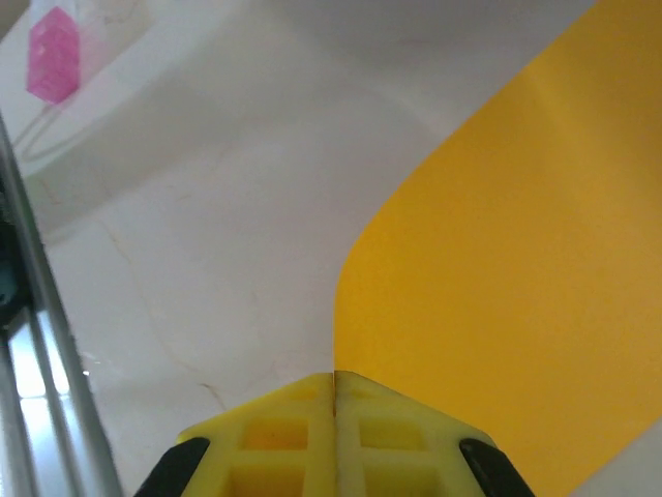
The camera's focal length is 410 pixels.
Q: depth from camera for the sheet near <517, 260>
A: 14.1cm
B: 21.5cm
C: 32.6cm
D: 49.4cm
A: A
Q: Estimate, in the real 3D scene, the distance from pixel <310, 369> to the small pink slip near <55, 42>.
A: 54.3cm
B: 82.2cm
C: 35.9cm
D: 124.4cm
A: C
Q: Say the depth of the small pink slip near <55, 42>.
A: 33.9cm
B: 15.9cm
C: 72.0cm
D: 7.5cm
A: A
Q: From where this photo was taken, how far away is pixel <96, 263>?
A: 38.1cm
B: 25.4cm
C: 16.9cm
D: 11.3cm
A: B
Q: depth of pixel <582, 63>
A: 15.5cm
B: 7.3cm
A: A
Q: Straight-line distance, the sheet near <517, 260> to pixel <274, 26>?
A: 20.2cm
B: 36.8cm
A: A
